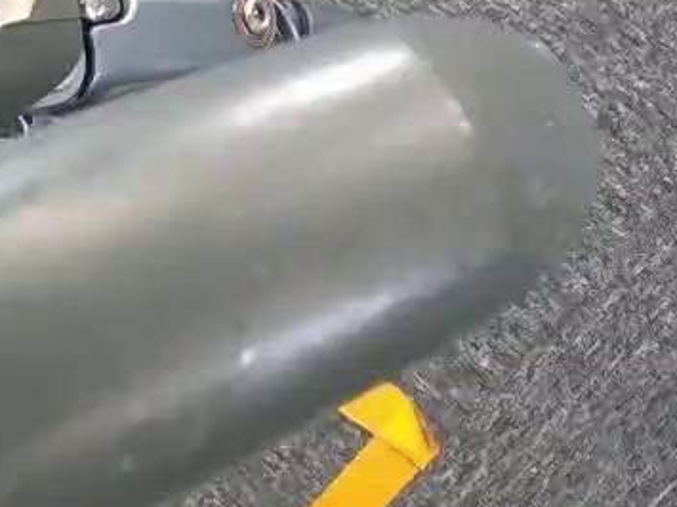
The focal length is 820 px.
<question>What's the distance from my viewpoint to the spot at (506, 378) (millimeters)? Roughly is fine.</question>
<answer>Approx. 640mm.</answer>
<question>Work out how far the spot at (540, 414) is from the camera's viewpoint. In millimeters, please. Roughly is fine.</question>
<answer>Approx. 639mm.</answer>
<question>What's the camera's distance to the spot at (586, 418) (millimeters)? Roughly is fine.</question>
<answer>Approx. 638mm.</answer>
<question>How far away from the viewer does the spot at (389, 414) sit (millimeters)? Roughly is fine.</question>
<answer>Approx. 640mm.</answer>
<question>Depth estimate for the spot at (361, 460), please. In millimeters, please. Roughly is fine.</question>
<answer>Approx. 638mm.</answer>
